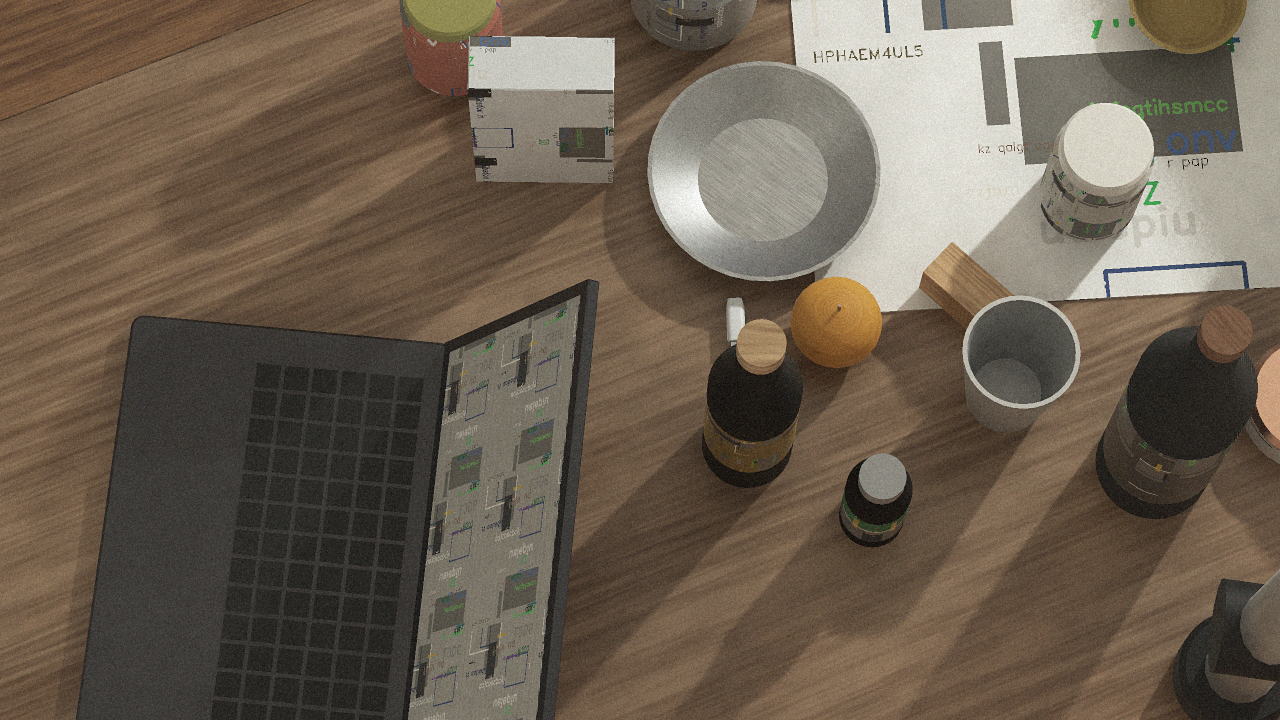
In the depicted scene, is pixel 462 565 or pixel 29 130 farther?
pixel 29 130

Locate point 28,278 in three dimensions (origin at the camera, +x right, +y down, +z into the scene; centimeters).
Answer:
(-41.0, -5.5, 246.2)

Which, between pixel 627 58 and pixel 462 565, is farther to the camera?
pixel 627 58

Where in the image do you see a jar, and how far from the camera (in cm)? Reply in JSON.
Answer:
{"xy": [1097, 172], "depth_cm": 237.7}

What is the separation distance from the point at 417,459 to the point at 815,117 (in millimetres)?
358

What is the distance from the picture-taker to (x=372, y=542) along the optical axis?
7.869 ft

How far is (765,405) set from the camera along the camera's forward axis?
2.271 metres

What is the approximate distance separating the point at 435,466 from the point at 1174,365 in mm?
501

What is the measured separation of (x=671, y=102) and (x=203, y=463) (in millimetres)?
403

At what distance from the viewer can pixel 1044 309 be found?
2365 mm

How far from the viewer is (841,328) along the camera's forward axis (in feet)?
7.870

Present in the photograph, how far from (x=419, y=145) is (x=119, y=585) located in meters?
0.363

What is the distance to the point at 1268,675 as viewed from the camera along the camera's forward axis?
88.23 inches

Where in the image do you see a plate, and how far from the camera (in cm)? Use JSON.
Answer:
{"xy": [764, 171], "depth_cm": 248.2}

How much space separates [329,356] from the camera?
2436 mm

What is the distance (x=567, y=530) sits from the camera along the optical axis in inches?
87.88

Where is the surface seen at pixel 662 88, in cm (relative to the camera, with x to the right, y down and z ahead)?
(1.5, -18.5, 250.5)

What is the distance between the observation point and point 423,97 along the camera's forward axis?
2.501 m

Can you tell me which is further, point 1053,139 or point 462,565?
point 1053,139
